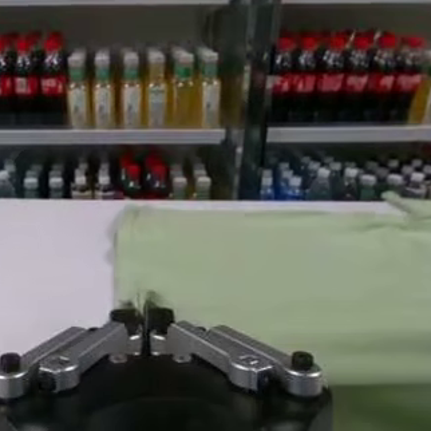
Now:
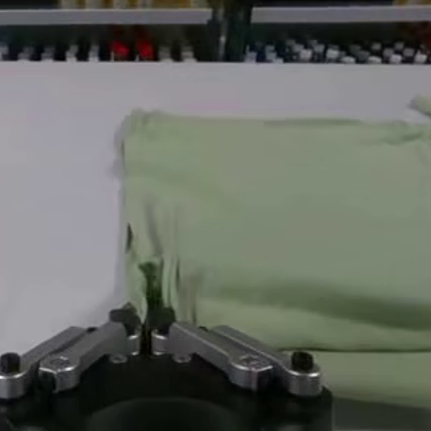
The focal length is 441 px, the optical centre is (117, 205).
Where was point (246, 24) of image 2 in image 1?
[261, 143]
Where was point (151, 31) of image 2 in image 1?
[163, 148]
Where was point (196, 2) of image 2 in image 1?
[208, 123]
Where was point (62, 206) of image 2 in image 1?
out of view
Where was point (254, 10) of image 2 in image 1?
[269, 130]
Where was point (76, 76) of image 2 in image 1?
[91, 218]
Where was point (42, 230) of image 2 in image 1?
out of view
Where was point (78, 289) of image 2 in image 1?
out of view
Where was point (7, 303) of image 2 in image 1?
out of view
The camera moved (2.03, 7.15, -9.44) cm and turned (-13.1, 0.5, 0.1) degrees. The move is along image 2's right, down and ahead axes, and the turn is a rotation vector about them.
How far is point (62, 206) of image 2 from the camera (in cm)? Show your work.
Match in image 1: out of view, so can't triangulate
Estimated depth ≈ 35.3 cm
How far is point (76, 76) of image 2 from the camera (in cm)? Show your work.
Match in image 1: (91, 218)
Lens distortion: small
Corrected for the turn = (91, 218) rotated by (13.1, -0.5, -0.1) degrees = (87, 116)
Shift in y = 116 - 76 = 40 px
Pixels from centre = 116 - 205 = -89 px
Depth = (focal length · move down - pixels from centre · move ahead) / shift = (441 · 7.15 - (-89) · (-9.44)) / 40 = (3153.15 - 840.16) / 40 = 2312.99 / 40 = 57.8 cm
